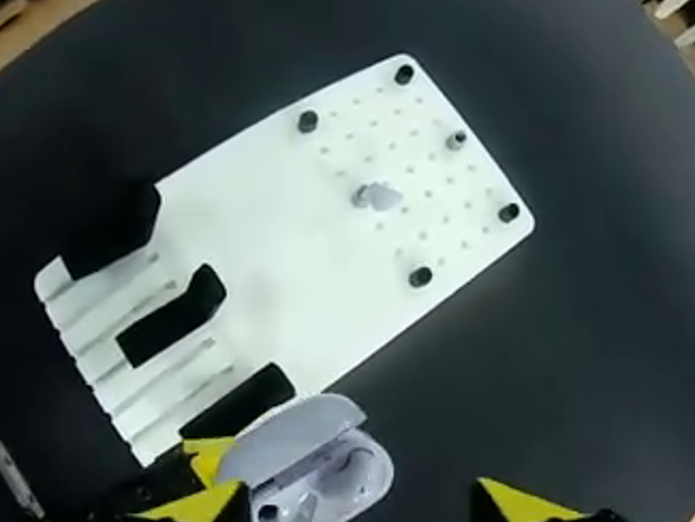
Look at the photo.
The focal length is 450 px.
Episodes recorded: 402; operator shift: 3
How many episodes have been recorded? 402 episodes have been recorded.
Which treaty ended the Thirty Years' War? The Peace of Westphalia
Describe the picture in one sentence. A gripper is near an open earbud case beside a pale board with pegs and a small earbud on it, all on a dark surface.
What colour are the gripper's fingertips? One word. Yellow
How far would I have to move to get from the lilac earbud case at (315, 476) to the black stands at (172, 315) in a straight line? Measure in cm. approximately 13.4 cm
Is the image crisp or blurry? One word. Blurry
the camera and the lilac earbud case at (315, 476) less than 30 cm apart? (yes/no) yes
